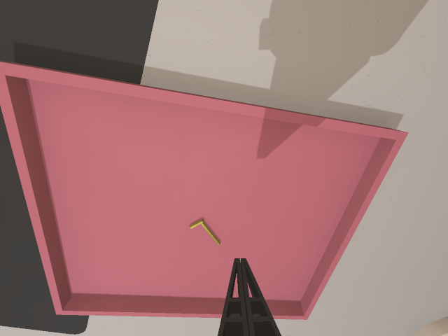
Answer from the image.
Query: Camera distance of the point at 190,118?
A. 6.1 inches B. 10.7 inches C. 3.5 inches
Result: A.
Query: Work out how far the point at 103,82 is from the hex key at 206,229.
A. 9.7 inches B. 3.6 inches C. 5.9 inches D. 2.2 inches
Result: C.
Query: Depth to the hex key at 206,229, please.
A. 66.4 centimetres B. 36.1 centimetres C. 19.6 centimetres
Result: C.
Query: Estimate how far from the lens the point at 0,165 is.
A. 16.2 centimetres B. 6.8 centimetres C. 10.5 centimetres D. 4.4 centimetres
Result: A.
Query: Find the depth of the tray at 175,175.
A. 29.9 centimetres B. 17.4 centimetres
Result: B.
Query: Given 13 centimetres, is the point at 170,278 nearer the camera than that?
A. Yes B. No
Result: B.
